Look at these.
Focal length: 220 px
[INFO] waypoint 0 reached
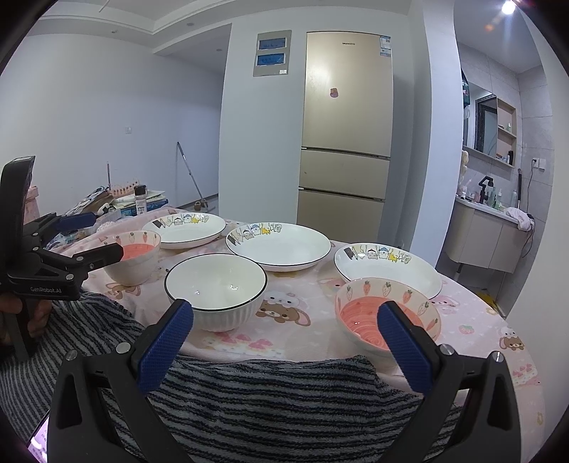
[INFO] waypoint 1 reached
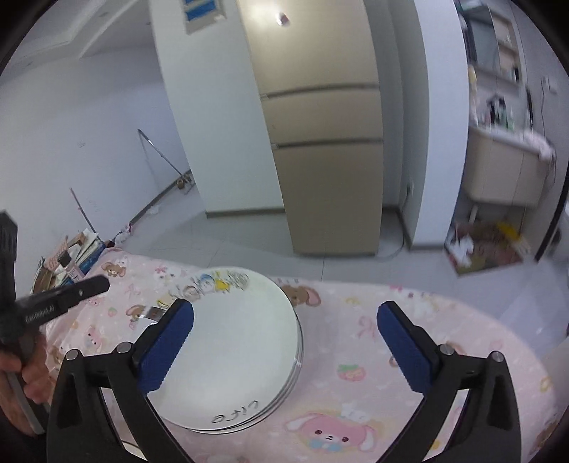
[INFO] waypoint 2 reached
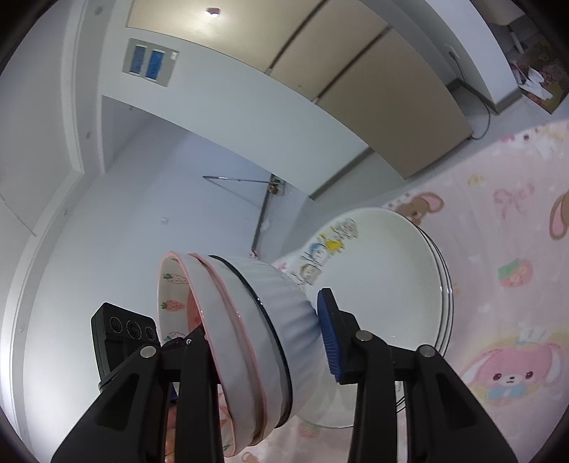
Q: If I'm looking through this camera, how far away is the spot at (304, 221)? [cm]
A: 203.1 cm.
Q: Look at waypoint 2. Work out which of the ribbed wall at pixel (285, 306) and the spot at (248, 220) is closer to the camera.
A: The ribbed wall at pixel (285, 306).
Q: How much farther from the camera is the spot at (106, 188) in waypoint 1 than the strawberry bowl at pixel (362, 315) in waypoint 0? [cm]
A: 161.6 cm.
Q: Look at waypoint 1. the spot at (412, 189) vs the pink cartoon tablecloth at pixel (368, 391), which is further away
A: The spot at (412, 189).
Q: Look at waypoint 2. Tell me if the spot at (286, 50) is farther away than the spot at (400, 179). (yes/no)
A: No.
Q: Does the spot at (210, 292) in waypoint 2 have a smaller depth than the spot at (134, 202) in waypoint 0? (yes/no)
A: Yes.
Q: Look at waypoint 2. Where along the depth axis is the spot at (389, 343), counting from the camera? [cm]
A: 15.4 cm.
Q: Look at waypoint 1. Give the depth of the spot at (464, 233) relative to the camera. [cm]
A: 122.1 cm.
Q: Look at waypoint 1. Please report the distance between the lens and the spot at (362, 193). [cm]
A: 100.8 cm.
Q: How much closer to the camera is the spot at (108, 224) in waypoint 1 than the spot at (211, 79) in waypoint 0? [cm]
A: 84.8 cm.
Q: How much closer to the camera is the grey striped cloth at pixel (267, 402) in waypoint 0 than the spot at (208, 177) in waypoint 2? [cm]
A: 279.2 cm.
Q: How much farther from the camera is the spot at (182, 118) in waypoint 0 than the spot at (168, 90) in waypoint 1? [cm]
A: 136.3 cm.
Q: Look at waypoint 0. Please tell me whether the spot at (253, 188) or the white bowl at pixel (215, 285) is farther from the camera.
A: The spot at (253, 188).
